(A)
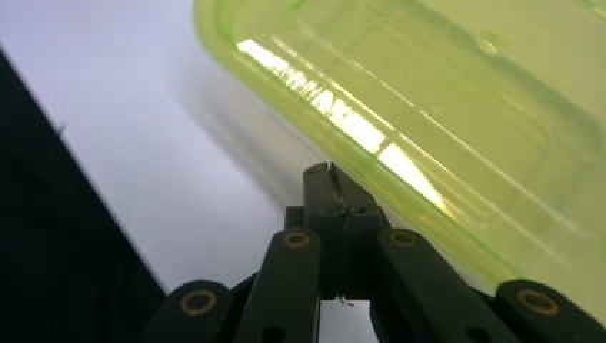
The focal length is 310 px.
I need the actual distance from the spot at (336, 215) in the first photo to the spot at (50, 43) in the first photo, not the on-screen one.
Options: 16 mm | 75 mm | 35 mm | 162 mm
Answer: 162 mm
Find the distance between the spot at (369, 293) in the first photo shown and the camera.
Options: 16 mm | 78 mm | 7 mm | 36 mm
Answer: 78 mm
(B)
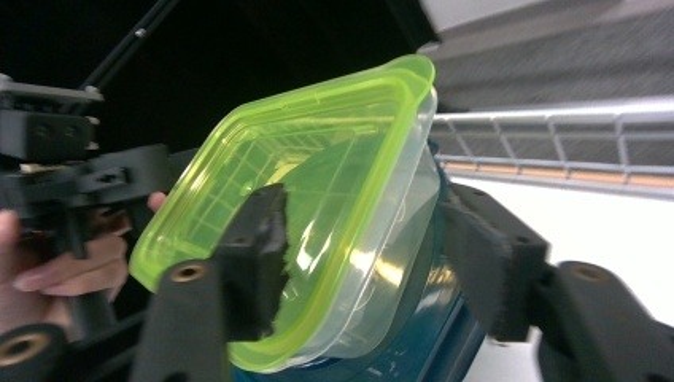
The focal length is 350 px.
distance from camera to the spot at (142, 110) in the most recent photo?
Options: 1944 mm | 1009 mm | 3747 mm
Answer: 1009 mm
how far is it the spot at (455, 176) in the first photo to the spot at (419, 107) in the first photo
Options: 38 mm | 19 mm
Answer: 38 mm
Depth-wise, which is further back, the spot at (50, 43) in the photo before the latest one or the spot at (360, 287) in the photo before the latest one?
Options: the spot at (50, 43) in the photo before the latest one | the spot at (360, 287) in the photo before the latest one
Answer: the spot at (50, 43) in the photo before the latest one
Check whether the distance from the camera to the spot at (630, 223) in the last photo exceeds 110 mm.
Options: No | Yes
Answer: Yes
